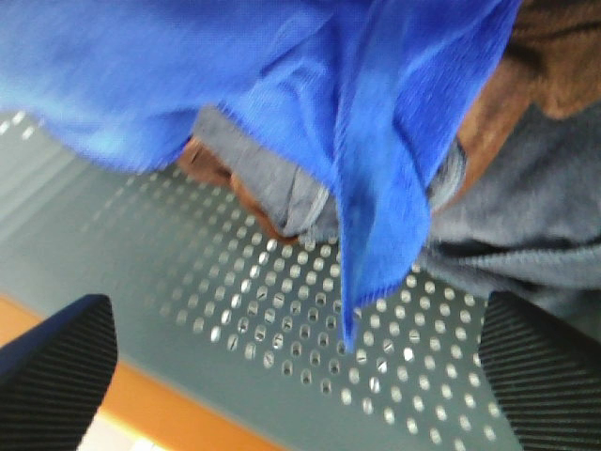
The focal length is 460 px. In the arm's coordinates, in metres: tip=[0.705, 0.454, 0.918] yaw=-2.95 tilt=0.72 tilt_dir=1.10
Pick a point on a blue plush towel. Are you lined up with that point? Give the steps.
Blue plush towel: at (283, 85)
Spot straight below the gripper: (433, 90)
Offset right in the picture ~ -0.065 m
Offset up in the picture ~ -0.020 m
Picture right, in the arm's axes = (cos(yaw), sin(yaw)) = (cos(-2.95), sin(-2.95)) = (-0.982, -0.190)
Picture up, in the arm's axes = (-sin(yaw), cos(yaw)) = (0.190, -0.982)
Move = offset right * picture right + offset up * picture up = -0.065 * (-0.982, -0.190) + (-0.020) * (0.190, -0.982) = (0.060, 0.032) m
Goal = tip + move = (0.705, 0.454) + (0.060, 0.032) = (0.765, 0.486) m
Distance to move = sqrt(0.060**2 + 0.032**2) = 0.068 m
Lined up (within 0.02 m)? 0.068 >= 0.02, so no
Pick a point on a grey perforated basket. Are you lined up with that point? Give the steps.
Grey perforated basket: at (283, 320)
Spot straight below the gripper: (433, 90)
Offset right in the picture ~ -0.031 m
Offset up in the picture ~ -0.122 m
Picture right, in the arm's axes = (cos(yaw), sin(yaw)) = (cos(-2.95), sin(-2.95)) = (-0.982, -0.190)
Picture up, in the arm's axes = (-sin(yaw), cos(yaw)) = (0.190, -0.982)
Move = offset right * picture right + offset up * picture up = -0.031 * (-0.982, -0.190) + (-0.122) * (0.190, -0.982) = (0.007, 0.126) m
Goal = tip + move = (0.705, 0.454) + (0.007, 0.126) = (0.712, 0.580) m
Distance to move = sqrt(0.007**2 + 0.126**2) = 0.126 m
Lined up (within 0.02 m)? 0.126 >= 0.02, so no
